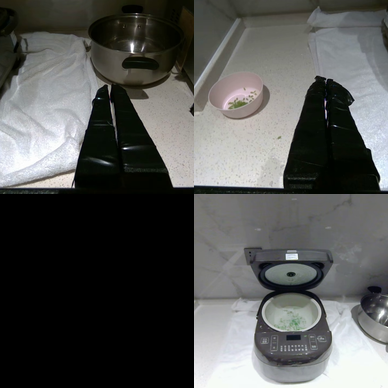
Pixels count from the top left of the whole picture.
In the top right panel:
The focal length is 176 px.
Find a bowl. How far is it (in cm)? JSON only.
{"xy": [236, 94], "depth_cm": 43.0}
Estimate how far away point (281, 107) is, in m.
0.40
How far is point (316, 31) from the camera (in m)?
0.59
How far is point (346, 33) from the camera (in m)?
0.56
